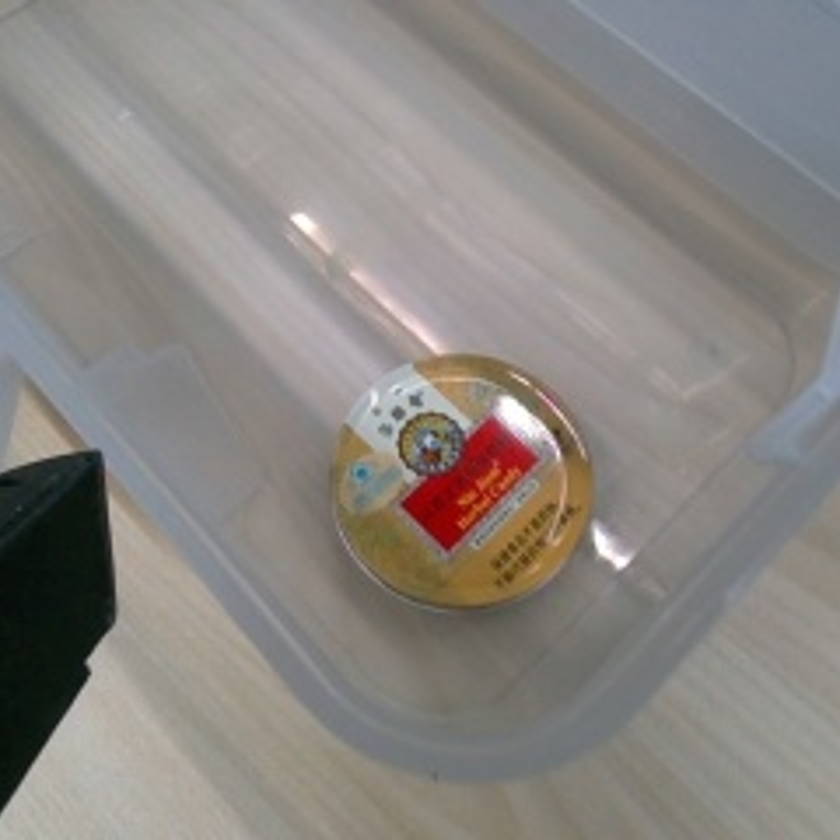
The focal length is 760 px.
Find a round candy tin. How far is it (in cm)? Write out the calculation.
Pixel: (460, 477)
Endpoints: (334, 481), (589, 481)
Size in pixels = 589 - 334 = 255 px
True size ≈ 6.9 cm
Depth = focal length · true size / size in pixels = 760 · 6.9 / 255 = 20.6 cm
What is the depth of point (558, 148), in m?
0.274
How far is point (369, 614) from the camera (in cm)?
21.6
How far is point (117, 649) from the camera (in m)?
0.212
